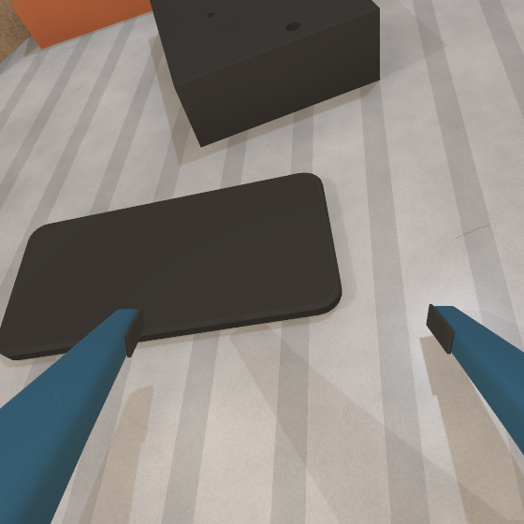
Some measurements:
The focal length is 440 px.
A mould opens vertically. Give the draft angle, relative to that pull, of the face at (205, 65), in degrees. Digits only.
90
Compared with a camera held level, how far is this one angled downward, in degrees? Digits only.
54
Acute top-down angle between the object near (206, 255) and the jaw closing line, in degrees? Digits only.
2
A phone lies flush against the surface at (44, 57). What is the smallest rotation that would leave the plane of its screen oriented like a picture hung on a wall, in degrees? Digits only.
90
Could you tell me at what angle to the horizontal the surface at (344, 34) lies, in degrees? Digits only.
90
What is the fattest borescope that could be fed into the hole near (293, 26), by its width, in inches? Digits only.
0.3
